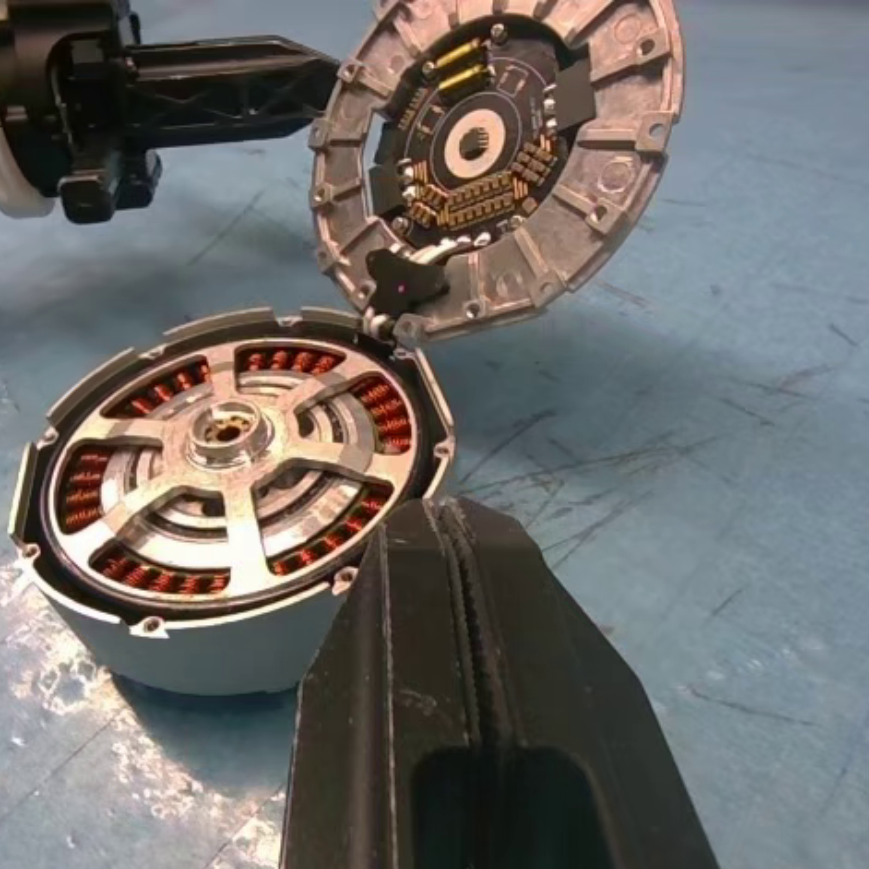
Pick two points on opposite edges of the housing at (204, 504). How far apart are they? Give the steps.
Real size ≈ 9.7 cm
Edges: (94, 654), (346, 313)
Size in pixels = √((346 − 94)² + (654 − 313)²) = 424 px
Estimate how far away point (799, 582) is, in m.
0.149
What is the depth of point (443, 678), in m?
0.065
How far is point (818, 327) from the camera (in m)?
0.202
